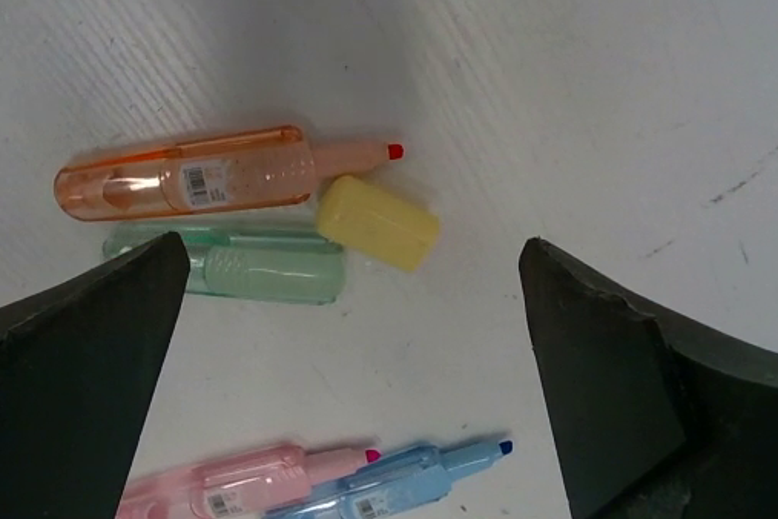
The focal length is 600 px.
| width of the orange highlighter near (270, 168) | 2.5 centimetres |
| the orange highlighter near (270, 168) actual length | 11.6 centimetres |
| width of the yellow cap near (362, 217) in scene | 2.2 centimetres |
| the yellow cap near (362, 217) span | 4.2 centimetres |
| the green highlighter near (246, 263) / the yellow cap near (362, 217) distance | 4.5 centimetres |
